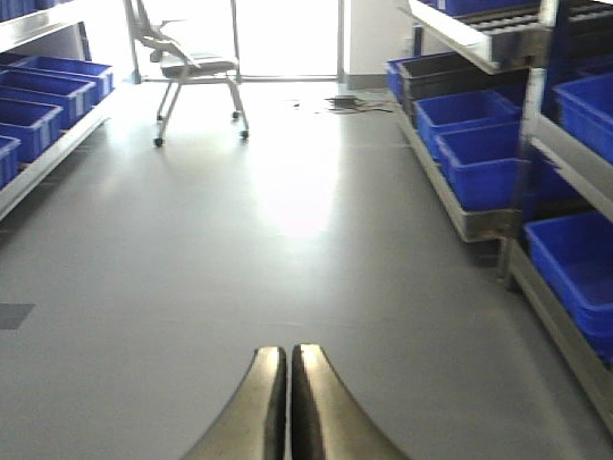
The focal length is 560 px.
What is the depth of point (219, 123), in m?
3.644
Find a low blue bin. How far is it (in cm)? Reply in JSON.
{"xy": [479, 108], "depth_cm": 252.6}
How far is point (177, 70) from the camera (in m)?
3.195
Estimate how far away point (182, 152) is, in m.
3.165
